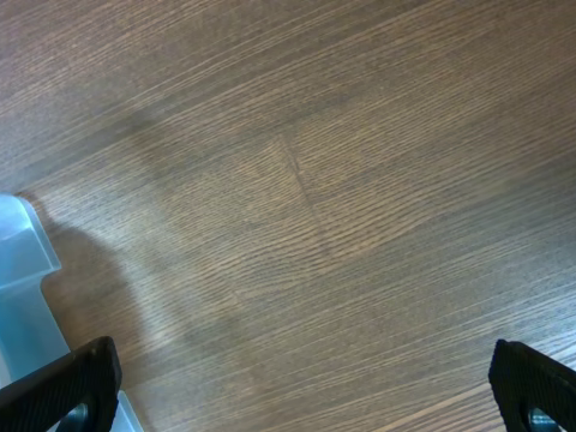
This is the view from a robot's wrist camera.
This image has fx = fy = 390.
i need the depth for the spot at pixel (x=100, y=31)
No need to be exact.
Somewhere near 30 cm.
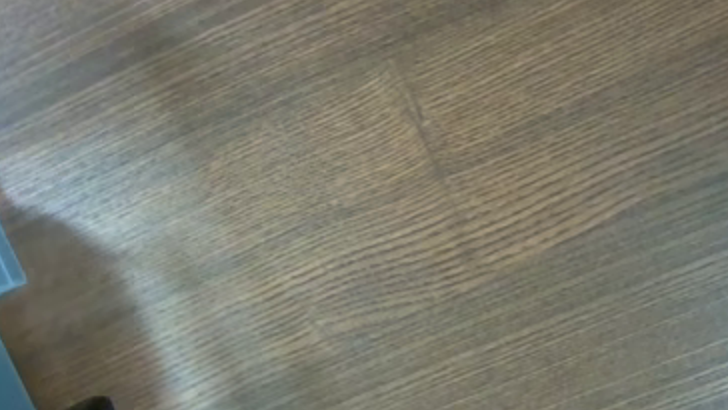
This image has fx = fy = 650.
i need the depth for the spot at pixel (x=337, y=121)
No need to be exact.
Somewhere near 29 cm.
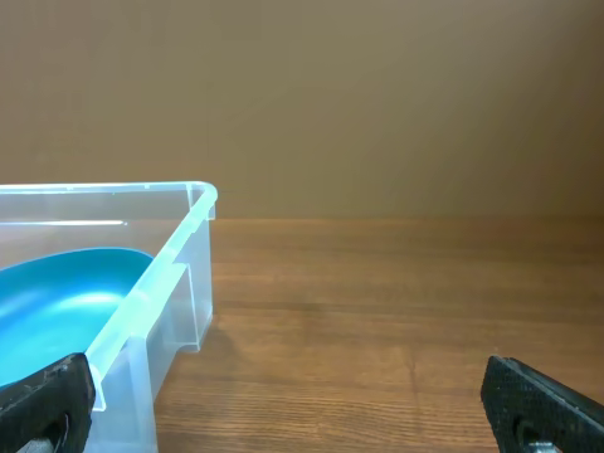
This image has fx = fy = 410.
i need the depth for the spot at pixel (x=92, y=103)
No need to be exact.
Somewhere near 58 cm.
